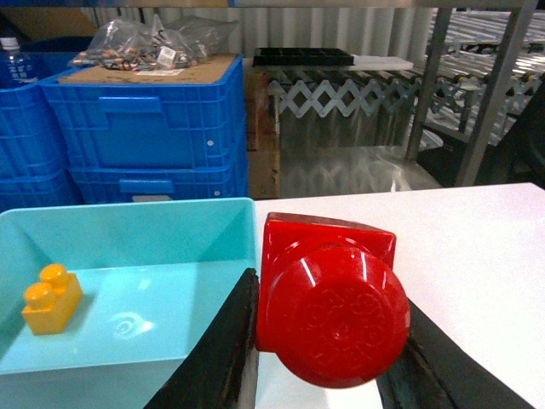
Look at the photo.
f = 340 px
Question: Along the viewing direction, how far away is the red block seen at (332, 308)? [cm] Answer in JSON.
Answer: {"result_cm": 6.4}

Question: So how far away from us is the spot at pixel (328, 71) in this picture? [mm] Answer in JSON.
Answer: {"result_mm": 1586}

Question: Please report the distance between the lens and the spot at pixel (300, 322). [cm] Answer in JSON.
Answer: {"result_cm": 6.5}

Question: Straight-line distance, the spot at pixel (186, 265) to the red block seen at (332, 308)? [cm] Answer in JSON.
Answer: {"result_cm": 45.1}

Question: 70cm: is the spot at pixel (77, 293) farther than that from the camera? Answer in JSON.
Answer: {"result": false}

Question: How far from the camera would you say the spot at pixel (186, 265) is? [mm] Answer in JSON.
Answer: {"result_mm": 489}

